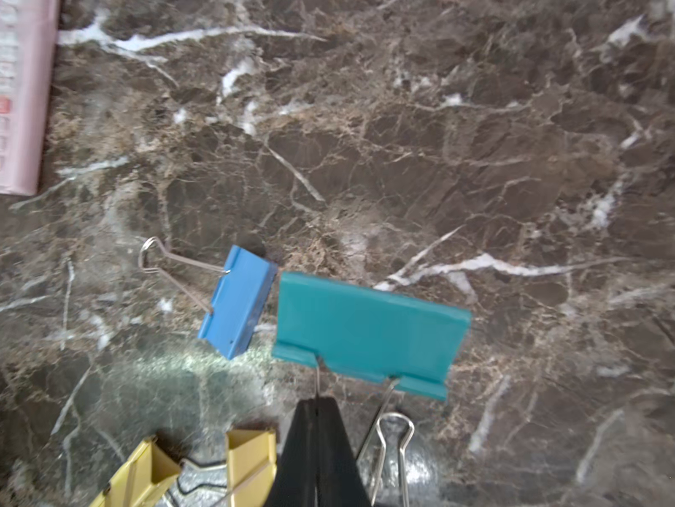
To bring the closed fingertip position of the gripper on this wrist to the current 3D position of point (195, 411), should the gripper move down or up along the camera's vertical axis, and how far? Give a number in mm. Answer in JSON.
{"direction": "down", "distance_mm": 34}

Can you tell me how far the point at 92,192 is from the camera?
0.16m

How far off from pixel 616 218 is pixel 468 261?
0.08 m

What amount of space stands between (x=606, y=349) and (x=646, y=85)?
13.3 cm

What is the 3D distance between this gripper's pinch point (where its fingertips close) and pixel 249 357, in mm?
76

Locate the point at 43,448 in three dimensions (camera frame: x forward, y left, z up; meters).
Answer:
(0.152, 0.176, -0.109)

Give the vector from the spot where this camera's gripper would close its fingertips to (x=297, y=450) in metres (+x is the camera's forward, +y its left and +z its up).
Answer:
(-0.025, 0.002, 0.006)

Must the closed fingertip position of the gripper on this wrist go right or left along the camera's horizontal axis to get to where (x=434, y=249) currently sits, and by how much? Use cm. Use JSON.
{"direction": "right", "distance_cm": 6.1}

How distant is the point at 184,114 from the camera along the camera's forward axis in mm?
165

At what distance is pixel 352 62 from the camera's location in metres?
0.17

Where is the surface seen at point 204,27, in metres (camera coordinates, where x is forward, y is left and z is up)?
(0.168, 0.083, 0.129)

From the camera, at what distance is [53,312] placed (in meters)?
0.16

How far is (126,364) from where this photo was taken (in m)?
0.16

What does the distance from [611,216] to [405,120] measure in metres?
0.12

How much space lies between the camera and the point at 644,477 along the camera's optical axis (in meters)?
0.16

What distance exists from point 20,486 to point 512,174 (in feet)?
1.09

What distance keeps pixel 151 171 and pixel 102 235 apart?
0.154ft

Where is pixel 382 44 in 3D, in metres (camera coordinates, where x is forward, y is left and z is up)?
(0.168, -0.025, 0.113)

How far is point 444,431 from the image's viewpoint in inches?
6.19

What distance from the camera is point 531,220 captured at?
6.46 inches

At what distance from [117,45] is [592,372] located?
0.33 m

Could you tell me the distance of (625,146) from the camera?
0.17 m
